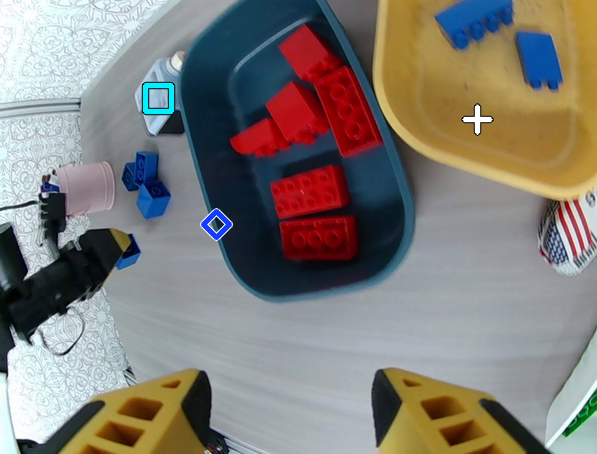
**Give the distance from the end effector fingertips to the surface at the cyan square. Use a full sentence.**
The gap from the gripper tips to the surface at the cyan square is around 31.7cm.

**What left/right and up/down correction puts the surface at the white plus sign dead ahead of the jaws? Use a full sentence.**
In its own frame, the gripper should go toward the surface at the white plus sign by 12.9cm right and 6.9cm up.

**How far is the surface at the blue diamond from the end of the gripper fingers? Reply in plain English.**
Distance from the fingertips to the surface at the blue diamond: 19.0cm.

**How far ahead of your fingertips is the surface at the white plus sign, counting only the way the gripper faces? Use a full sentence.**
The gripper's remaining advance to be level with the surface at the white plus sign is 14.7cm.

